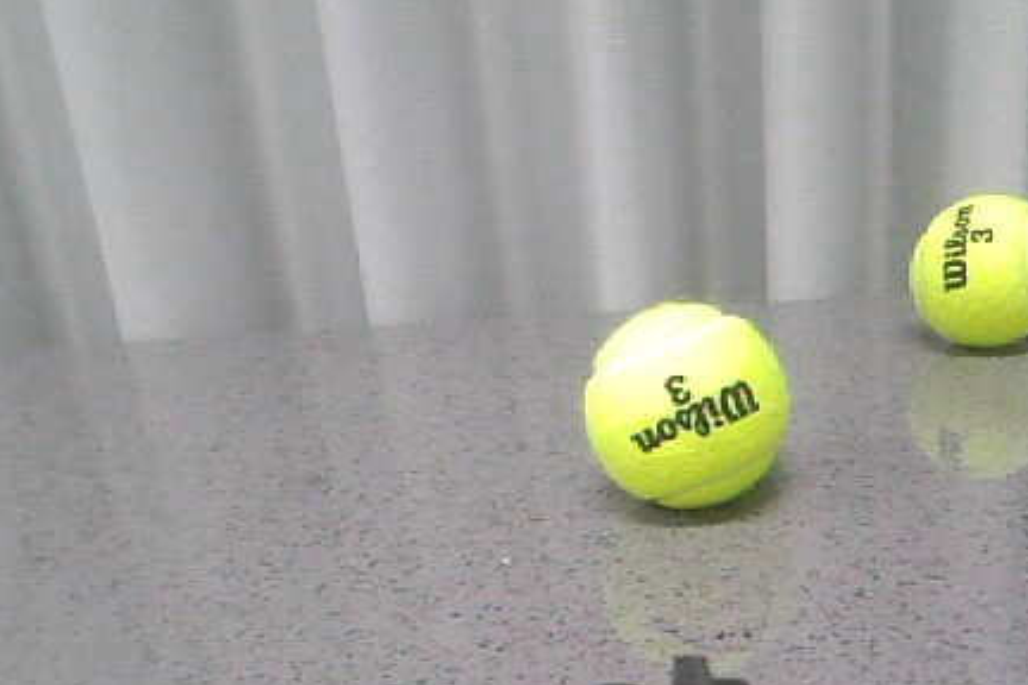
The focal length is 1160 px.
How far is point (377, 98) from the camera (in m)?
0.618
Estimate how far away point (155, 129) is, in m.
0.626
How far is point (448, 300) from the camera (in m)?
0.668
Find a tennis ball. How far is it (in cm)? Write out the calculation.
Position in the image: (688, 393)
Endpoints: (654, 500), (718, 310)
Apparent size = √((718 - 654)² + (500 - 310)²) = 200 px
Real size ≈ 6.4 cm
Depth = focal length · real size / apparent size = 1160 · 6.4 / 200 = 37.1 cm
